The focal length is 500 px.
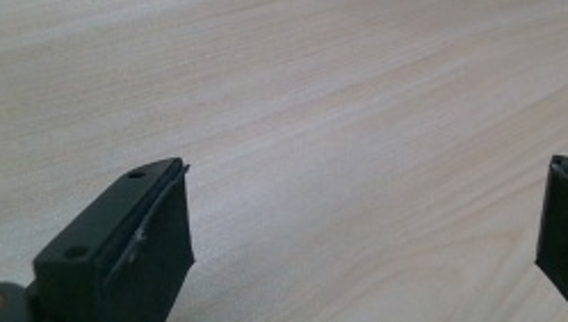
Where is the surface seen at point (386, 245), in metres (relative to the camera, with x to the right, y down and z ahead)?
(0.032, 0.026, 0.154)

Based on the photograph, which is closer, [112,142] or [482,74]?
[112,142]

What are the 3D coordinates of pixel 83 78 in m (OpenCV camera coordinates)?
(-0.061, -0.025, 0.154)

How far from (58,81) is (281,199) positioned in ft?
0.248

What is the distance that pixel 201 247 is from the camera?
139 millimetres

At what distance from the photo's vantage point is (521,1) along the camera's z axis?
234mm

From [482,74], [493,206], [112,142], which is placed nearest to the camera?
[112,142]

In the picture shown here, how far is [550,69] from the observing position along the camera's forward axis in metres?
0.215

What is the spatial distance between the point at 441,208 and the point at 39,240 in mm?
121

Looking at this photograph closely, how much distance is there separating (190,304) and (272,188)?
0.042 metres

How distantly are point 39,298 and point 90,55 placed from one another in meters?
0.107

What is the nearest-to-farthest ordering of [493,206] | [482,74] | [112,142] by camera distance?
[112,142]
[493,206]
[482,74]

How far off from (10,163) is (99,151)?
2.2cm

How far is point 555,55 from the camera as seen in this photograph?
0.221 metres

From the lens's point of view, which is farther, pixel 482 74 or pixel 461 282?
pixel 482 74

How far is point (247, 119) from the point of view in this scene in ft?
0.532

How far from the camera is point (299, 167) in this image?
159 millimetres

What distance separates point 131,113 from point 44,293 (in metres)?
0.092

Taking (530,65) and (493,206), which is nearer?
(493,206)

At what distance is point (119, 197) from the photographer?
8.3 centimetres

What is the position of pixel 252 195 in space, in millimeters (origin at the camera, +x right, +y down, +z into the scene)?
(-9, 10, 150)

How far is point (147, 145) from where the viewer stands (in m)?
0.149

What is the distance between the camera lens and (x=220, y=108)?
0.530 feet
